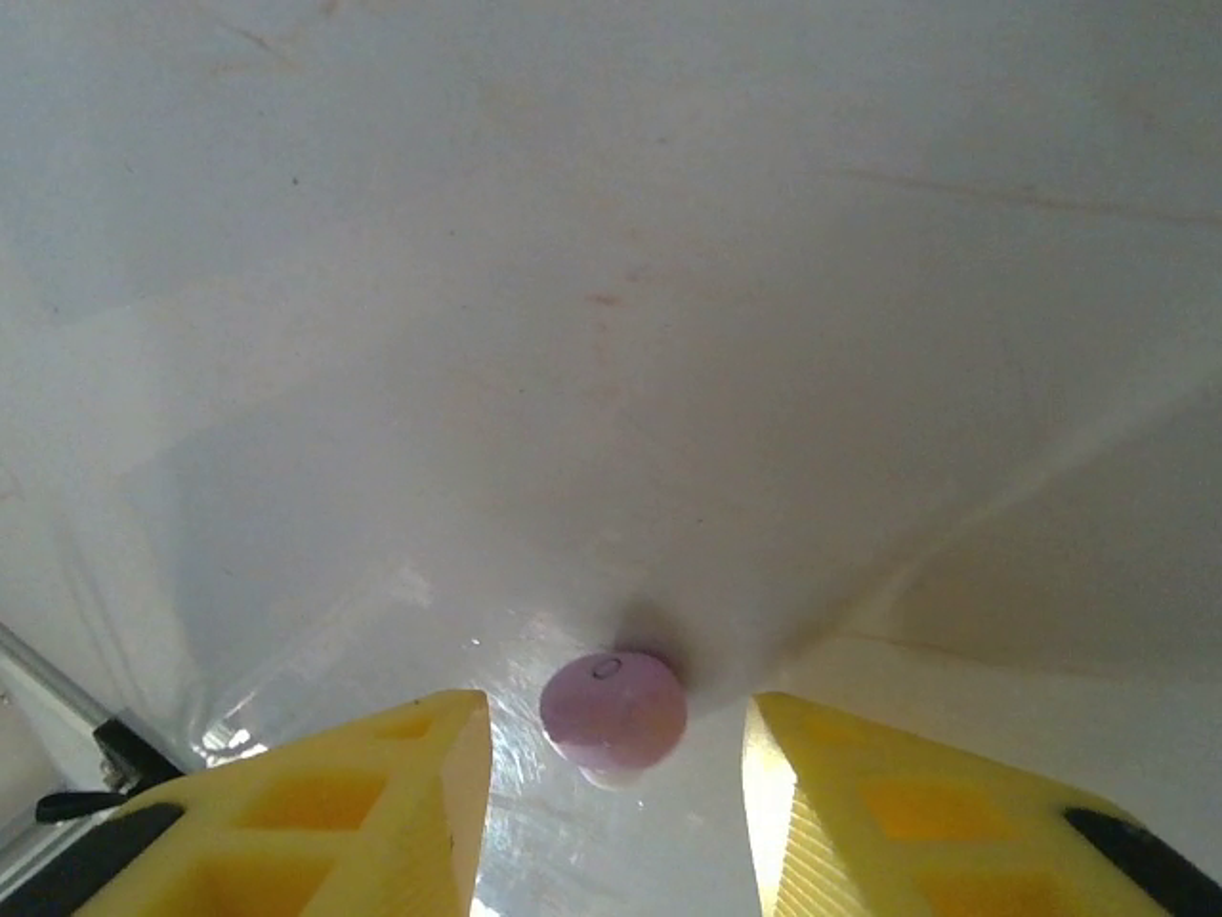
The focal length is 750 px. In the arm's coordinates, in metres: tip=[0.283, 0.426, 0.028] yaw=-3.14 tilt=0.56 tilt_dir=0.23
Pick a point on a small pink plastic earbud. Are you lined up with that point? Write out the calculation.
Small pink plastic earbud: at (613, 707)
Going straight down, the gripper lands at: (618, 726)
Error right in the picture: about -0.001 m
Error up in the picture: about 0.001 m
Picture right, in the arm's axes = (cos(yaw), sin(yaw)) = (cos(-3.14), sin(-3.14)) = (-1.000, -0.002)
Picture up, in the arm's axes = (-sin(yaw), cos(yaw)) = (0.002, -1.000)
Move = error right * picture right + error up * picture up = -0.001 * (-1.000, -0.002) + 0.001 * (0.002, -1.000) = (0.001, -0.001) m
New position = tip + move = (0.283, 0.426) + (0.001, -0.001) = (0.284, 0.425) m
Length of the move = sqrt(0.001^2 + (-0.001)^2) = 0.001 m
Lined up (within 0.02 m)? 0.001 < 0.02, so yes
